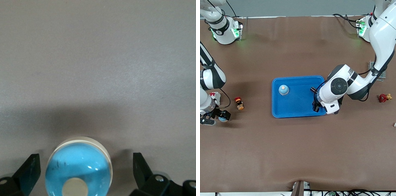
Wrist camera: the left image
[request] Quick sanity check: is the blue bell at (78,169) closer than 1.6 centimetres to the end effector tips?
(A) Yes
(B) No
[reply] B
